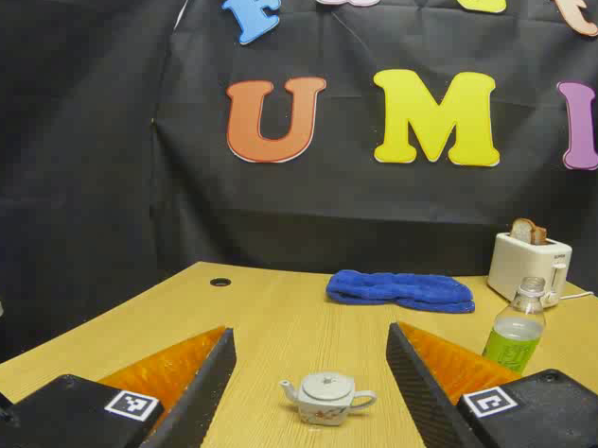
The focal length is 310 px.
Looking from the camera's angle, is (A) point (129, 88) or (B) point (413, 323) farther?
(A) point (129, 88)

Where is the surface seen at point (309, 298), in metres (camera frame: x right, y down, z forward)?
(0.023, 0.187, 0.651)

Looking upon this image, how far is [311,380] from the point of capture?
10.69 inches

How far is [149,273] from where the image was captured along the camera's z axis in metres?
0.897

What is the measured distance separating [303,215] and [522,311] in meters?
0.627

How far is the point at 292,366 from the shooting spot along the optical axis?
39.6cm

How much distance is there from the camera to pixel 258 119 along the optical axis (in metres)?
0.824

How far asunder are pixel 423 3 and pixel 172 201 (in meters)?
1.085

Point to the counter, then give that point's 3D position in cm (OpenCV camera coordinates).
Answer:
(290,315), at (-1.8, 20.3, 56.7)

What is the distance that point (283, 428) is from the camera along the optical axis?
0.261m

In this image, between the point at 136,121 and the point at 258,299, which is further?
the point at 136,121

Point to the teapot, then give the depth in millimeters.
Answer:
[328, 399], 246 millimeters

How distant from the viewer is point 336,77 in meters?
0.757

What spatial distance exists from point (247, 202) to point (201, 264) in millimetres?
254

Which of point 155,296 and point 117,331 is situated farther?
point 155,296

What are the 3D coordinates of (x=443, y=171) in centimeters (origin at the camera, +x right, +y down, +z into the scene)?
(36.6, -14.8, 69.3)

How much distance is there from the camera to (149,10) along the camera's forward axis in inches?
28.31

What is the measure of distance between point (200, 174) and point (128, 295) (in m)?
0.493

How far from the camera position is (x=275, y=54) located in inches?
31.72
